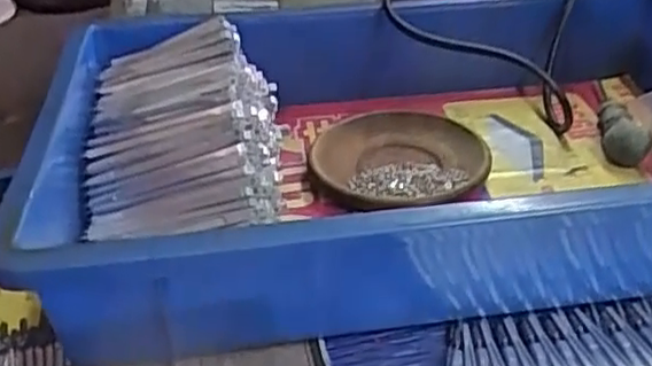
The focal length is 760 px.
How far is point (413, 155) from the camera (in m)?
0.485
